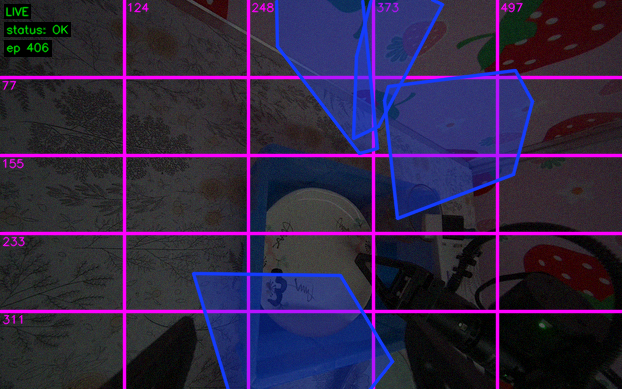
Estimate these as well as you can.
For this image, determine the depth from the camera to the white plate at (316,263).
34.4 centimeters
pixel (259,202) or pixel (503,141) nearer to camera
Pixel (259,202)
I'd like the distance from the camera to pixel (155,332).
26.0 centimeters
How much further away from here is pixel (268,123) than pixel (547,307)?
18.0 centimeters
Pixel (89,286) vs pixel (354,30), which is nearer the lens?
Pixel (89,286)
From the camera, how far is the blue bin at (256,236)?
23.5 centimeters
